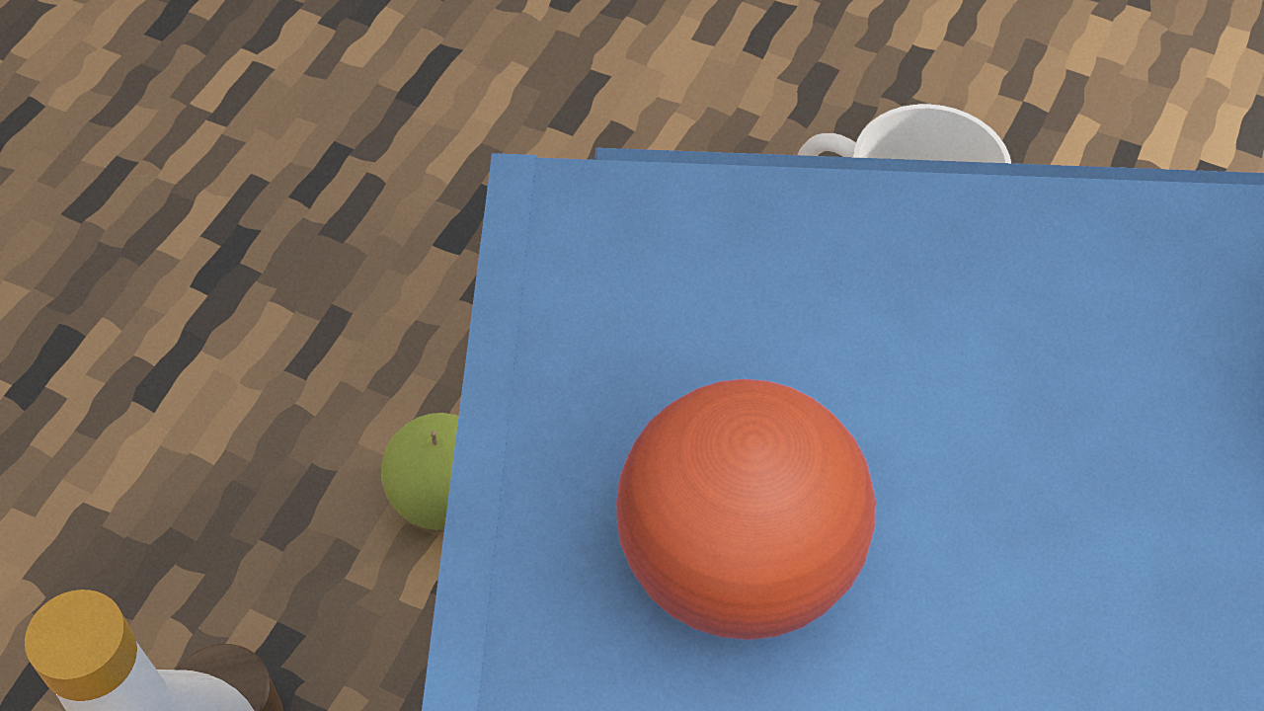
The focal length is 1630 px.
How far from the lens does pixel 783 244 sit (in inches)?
17.20

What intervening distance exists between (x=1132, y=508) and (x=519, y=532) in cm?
14.7

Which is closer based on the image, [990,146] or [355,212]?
[990,146]

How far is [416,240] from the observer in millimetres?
974

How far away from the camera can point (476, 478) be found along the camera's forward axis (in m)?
0.395

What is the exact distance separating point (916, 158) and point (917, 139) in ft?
0.052

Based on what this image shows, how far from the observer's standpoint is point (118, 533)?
86.2cm

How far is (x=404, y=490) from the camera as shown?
32.54 inches

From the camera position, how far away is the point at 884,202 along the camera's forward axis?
0.445 m

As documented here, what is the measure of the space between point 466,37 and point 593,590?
0.745m

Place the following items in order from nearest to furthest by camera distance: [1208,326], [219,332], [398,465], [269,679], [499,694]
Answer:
[499,694]
[1208,326]
[269,679]
[398,465]
[219,332]

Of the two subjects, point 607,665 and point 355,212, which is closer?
point 607,665

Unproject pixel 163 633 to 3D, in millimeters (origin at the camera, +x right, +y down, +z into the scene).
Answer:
(-238, 141, 830)

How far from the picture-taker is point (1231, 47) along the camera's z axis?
3.498ft

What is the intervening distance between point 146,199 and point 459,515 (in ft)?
2.183

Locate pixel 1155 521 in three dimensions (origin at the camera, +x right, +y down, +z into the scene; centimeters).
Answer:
(12.5, 4.0, 39.0)

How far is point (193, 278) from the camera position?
95.7cm
